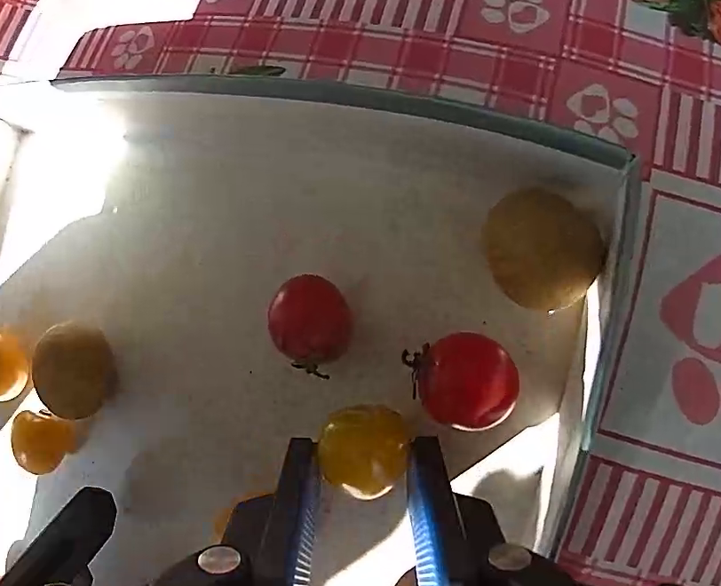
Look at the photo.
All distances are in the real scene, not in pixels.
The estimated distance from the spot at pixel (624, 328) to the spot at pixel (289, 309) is 8.0cm.
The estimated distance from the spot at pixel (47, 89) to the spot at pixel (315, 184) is 8.6cm.
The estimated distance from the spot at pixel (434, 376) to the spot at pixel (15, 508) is 16.0cm.
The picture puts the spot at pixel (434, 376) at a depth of 11.4cm.
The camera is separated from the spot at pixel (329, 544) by 13.0cm.
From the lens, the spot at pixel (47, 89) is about 13.3cm away.
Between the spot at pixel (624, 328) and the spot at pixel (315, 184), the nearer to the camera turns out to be the spot at pixel (624, 328).
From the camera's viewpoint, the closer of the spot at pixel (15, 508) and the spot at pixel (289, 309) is the spot at pixel (289, 309).
